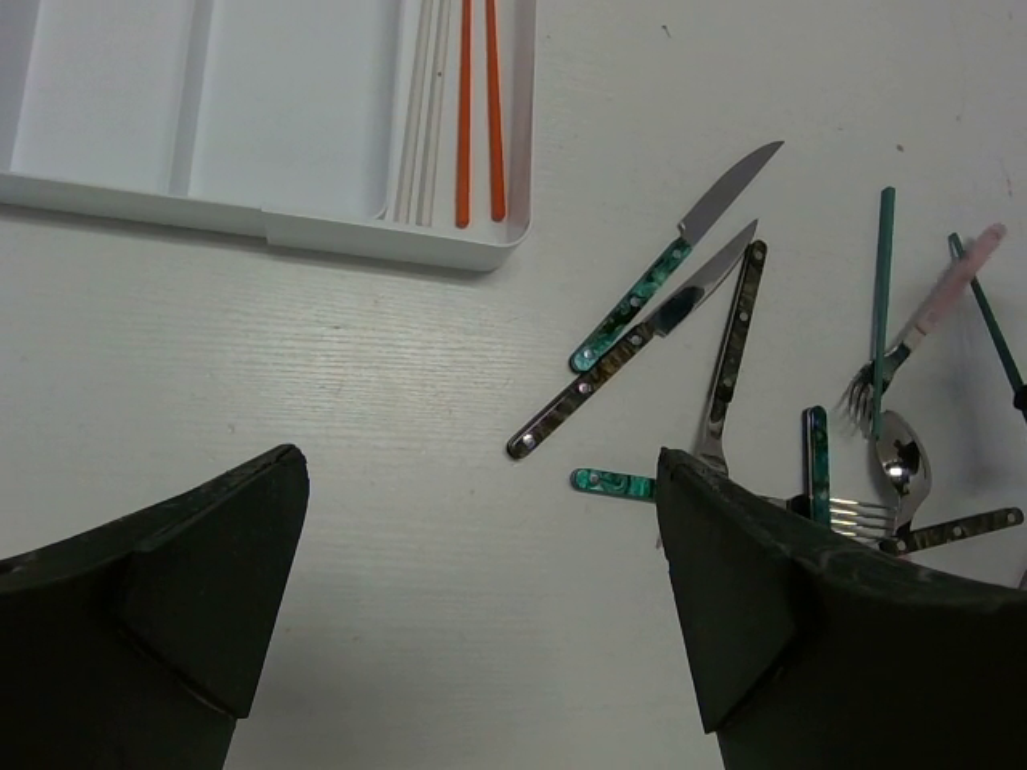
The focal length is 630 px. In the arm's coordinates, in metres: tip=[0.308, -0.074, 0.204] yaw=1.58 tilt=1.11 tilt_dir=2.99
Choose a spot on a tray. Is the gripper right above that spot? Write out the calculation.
Tray: at (222, 116)
Where the gripper would land: (380, 492)
Error right in the picture ≈ -0.095 m
Error up in the picture ≈ 0.197 m
Picture right, in the arm's axes = (cos(yaw), sin(yaw)) = (cos(1.58), sin(1.58)) = (-0.009, 1.000)
Picture up, in the arm's axes = (-sin(yaw), cos(yaw)) = (-1.000, -0.009)
Move = error right × picture right + error up × picture up = -0.095 × (-0.009, 1.000) + 0.197 × (-1.000, -0.009) = (-0.196, -0.097) m
Target = tip + move = (0.308, -0.074) + (-0.196, -0.097) = (0.112, -0.171) m
Length of the move = √((-0.196)² + (-0.097)²) = 0.219 m
Lined up (within 0.02 m)? 0.219 ≥ 0.02, so no
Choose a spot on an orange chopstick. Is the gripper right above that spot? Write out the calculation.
Orange chopstick: at (498, 169)
Where the gripper would land: (380, 492)
Error right in the picture ≈ 0.059 m
Error up in the picture ≈ 0.191 m
Picture right, in the arm's axes = (cos(yaw), sin(yaw)) = (cos(1.58), sin(1.58)) = (-0.009, 1.000)
Picture up, in the arm's axes = (-sin(yaw), cos(yaw)) = (-1.000, -0.009)
Move = error right × picture right + error up × picture up = 0.059 × (-0.009, 1.000) + 0.191 × (-1.000, -0.009) = (-0.192, 0.057) m
Target = tip + move = (0.308, -0.074) + (-0.192, 0.057) = (0.116, -0.017) m
Length of the move = √((-0.192)² + 0.057²) = 0.200 m
Lined up (within 0.02 m)? 0.200 ≥ 0.02, so no
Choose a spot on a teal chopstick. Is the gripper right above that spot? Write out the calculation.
Teal chopstick: at (886, 223)
Where the gripper would land: (380, 492)
Error right in the picture ≈ 0.352 m
Error up in the picture ≈ 0.198 m
Picture right, in the arm's axes = (cos(yaw), sin(yaw)) = (cos(1.58), sin(1.58)) = (-0.009, 1.000)
Picture up, in the arm's axes = (-sin(yaw), cos(yaw)) = (-1.000, -0.009)
Move = error right × picture right + error up × picture up = 0.352 × (-0.009, 1.000) + 0.198 × (-1.000, -0.009) = (-0.201, 0.350) m
Target = tip + move = (0.308, -0.074) + (-0.201, 0.350) = (0.107, 0.276) m
Length of the move = √((-0.201)² + 0.350²) = 0.404 m
Lined up (within 0.02 m)? 0.404 ≥ 0.02, so no
